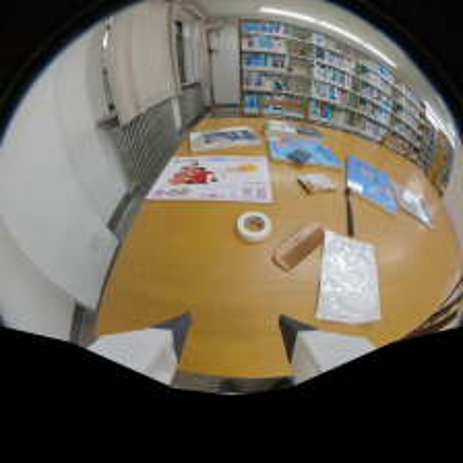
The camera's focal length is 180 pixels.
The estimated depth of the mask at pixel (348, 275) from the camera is 11 inches.
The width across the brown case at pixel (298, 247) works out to 2 inches.
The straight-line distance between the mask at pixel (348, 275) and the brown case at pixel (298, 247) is 4 inches.
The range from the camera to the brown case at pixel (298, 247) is 13 inches.
